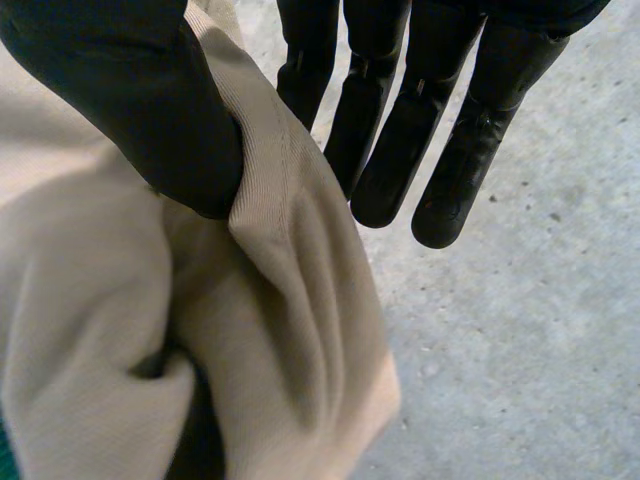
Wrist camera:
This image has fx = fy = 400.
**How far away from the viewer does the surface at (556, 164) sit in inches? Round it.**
18 inches

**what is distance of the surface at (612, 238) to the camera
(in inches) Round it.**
18 inches

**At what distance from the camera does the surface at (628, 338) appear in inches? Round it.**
18 inches

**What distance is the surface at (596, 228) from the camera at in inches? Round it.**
18 inches

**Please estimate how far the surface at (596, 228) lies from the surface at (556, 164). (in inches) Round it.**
3 inches

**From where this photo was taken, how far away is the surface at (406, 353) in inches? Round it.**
21 inches

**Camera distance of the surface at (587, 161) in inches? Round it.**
18 inches

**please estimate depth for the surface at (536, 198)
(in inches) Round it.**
19 inches

